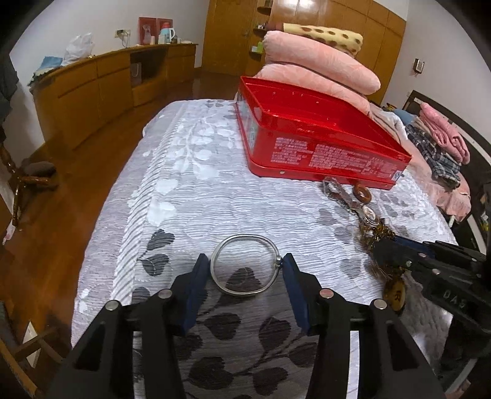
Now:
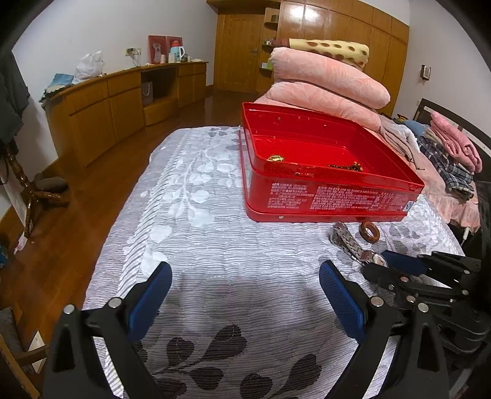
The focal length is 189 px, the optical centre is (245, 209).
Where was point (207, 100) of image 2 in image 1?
[196, 81]
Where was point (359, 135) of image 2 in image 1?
[349, 113]
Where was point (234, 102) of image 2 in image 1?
[223, 84]
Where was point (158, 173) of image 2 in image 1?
[159, 136]
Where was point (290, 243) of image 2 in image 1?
[292, 195]
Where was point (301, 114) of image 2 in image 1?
[295, 90]
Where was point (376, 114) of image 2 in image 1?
[366, 100]
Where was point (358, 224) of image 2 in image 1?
[351, 187]
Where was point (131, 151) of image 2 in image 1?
[118, 132]
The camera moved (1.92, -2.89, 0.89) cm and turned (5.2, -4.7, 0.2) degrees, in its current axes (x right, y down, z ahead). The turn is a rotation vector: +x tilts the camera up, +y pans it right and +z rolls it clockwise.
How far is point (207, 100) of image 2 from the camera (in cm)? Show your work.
In image 1: (196, 81)
Lens distortion: too large to triangulate
Depth by eye ≈ 251.5 cm
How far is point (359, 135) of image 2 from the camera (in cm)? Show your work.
In image 1: (349, 113)
Lens distortion: too large to triangulate
Depth by eye ≈ 31.7 cm
